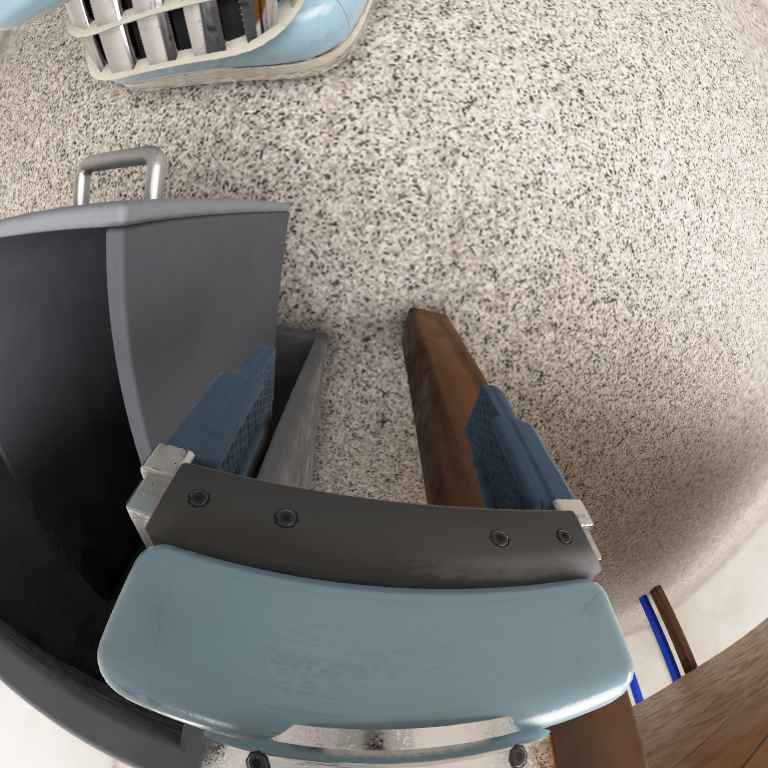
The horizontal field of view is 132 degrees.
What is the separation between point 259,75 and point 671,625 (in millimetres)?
2886

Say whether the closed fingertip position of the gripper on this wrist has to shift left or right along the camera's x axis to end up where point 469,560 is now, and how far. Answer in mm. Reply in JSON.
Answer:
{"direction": "right", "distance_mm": 20}

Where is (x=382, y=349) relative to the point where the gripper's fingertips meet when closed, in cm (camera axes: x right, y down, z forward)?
(0.1, -6.5, 43.9)

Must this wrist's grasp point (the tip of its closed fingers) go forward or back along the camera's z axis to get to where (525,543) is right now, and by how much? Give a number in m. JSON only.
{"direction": "back", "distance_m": 0.092}

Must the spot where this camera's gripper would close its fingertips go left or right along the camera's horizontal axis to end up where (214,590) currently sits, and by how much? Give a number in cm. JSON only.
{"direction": "left", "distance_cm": 2.3}

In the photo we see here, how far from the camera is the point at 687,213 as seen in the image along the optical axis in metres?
0.437

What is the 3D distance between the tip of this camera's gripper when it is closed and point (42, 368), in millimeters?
400

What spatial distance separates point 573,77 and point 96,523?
1079mm

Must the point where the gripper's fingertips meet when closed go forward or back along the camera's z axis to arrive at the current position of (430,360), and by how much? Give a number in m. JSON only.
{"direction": "forward", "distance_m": 0.210}

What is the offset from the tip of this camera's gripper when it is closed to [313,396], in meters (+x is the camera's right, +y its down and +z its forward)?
(-0.100, 0.015, 0.328)

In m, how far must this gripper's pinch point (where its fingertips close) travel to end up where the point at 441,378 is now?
0.184

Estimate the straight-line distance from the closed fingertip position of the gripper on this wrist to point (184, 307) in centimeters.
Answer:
14.1

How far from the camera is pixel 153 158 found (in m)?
0.181

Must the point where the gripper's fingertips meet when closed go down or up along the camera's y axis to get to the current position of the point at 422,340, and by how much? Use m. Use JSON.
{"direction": "up", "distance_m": 0.058}

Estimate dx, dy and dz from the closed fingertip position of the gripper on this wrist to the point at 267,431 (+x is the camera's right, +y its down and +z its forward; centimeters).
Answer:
(-18.5, 7.3, 36.1)

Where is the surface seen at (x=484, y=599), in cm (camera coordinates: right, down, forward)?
(1.8, 3.8, 4.8)

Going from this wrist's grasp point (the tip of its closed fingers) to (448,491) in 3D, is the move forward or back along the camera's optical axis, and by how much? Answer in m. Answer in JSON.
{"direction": "forward", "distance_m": 0.066}

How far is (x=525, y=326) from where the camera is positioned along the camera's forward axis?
572mm

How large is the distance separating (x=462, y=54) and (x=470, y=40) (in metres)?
0.036

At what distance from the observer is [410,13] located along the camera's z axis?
297 mm
